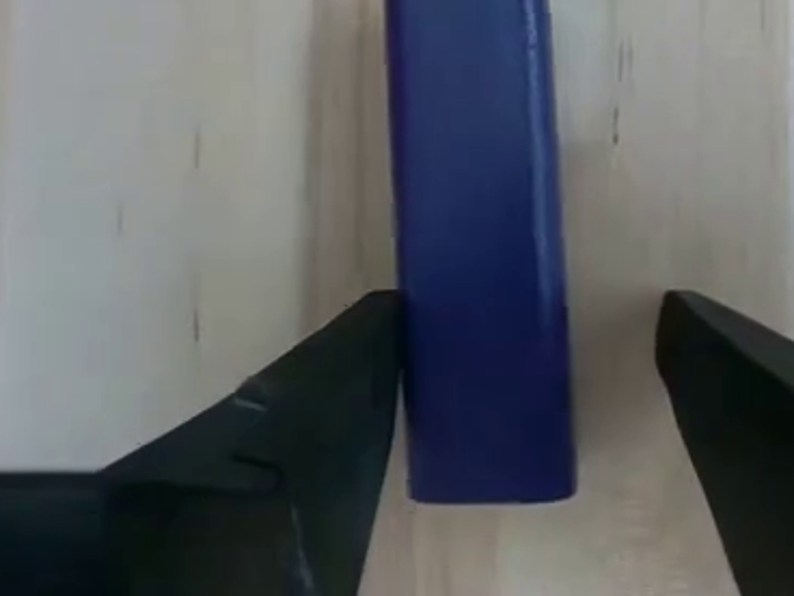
End effector frame, image vertical: up or down toward the small purple rectangular plastic block at (480, 234)? up
side-to-side offset of the small purple rectangular plastic block at (480, 234) from fingertips left by 1.1cm
Give me the range from the camera to the small purple rectangular plastic block at (480, 234). 8.6cm
